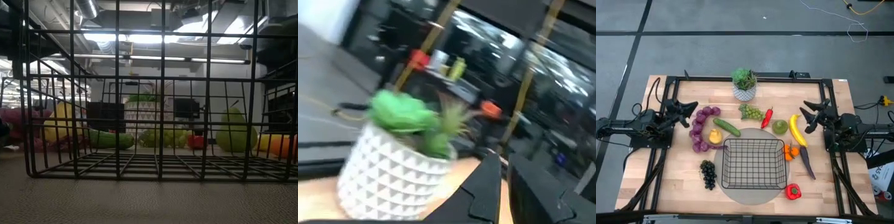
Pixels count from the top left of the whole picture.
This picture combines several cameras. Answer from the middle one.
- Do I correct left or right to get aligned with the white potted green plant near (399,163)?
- left
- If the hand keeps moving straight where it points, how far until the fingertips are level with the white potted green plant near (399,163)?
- 22 cm
